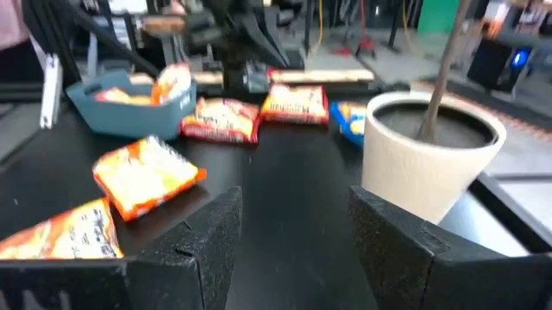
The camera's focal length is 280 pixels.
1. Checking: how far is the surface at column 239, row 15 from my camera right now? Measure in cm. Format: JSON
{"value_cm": 34.3}
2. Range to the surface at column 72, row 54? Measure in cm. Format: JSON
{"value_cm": 59.5}
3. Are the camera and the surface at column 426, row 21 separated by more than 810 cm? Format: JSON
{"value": false}
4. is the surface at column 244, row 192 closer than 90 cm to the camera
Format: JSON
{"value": true}
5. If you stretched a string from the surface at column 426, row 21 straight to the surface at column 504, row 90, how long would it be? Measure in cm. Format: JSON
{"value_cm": 234.8}
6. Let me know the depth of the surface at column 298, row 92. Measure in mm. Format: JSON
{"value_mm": 601}
